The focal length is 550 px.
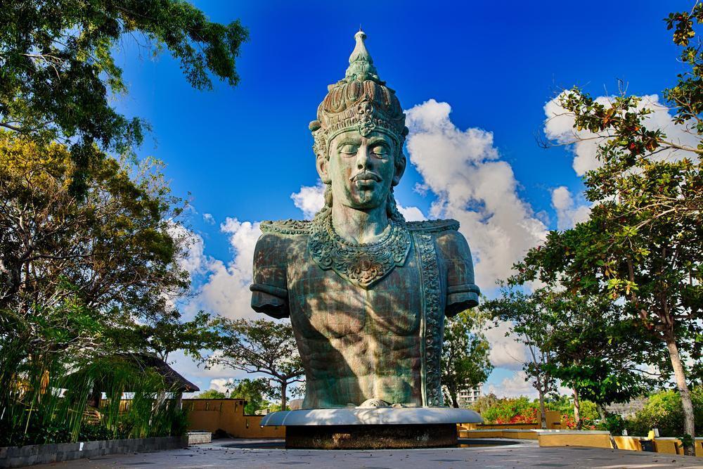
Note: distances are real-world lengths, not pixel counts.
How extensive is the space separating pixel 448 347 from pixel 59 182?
658 inches

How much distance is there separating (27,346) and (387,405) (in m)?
4.83

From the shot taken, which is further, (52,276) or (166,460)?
(52,276)

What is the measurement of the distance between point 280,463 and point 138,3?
24.4 ft

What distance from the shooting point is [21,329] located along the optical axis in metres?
9.10

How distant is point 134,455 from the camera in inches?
277

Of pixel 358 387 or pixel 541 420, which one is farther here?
pixel 541 420

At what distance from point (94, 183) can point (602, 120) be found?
50.3 feet

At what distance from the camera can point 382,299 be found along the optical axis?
8.28m

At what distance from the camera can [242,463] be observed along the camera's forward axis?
17.0ft

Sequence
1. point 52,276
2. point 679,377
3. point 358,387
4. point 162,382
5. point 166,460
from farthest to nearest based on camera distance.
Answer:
point 52,276
point 679,377
point 162,382
point 358,387
point 166,460

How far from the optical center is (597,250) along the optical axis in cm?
1120

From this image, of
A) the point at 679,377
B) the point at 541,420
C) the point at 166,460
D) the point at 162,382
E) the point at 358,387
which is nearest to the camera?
the point at 166,460

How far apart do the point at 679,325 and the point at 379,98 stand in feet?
34.0

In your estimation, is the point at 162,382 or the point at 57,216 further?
the point at 57,216

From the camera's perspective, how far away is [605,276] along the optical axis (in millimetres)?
11773

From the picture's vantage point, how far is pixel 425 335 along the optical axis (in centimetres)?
838

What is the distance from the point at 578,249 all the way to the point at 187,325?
622 inches

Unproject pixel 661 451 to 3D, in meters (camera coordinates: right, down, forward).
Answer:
(7.89, 5.52, 13.96)

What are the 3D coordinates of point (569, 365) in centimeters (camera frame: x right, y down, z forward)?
(701, 421, 1764)

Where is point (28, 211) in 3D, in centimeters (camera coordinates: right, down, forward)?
(-929, -67, 1575)

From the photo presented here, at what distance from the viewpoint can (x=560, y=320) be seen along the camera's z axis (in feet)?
64.6

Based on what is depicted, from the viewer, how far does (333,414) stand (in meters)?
7.19
